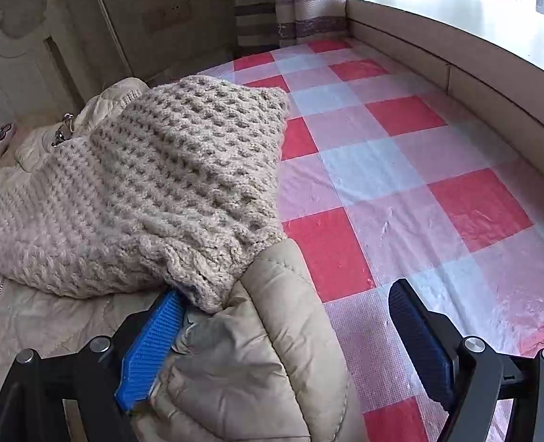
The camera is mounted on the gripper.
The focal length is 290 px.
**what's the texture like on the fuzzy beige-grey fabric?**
it has a bumpy, waffle-like texture all over.

**Can you tell how far the jacket at pixel (x=239, y=394) is from the camera, in inches?**
3.3 inches

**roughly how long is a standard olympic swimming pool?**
50 metres

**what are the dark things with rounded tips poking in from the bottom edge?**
the gripper's fingers

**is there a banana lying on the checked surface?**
no, there's no banana there.

**So how far away from us is the spot at (x=317, y=157) in this picture, in inches?**
8.0 inches

**please estimate depth for the spot at (x=448, y=166)
[inches]**
6.7 inches

**Where along the depth axis is the spot at (x=445, y=183), counting from the camera, in inches?**
6.4 inches

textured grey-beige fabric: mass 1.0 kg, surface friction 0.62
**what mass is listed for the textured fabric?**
its mass is listed as 1.0 kg.

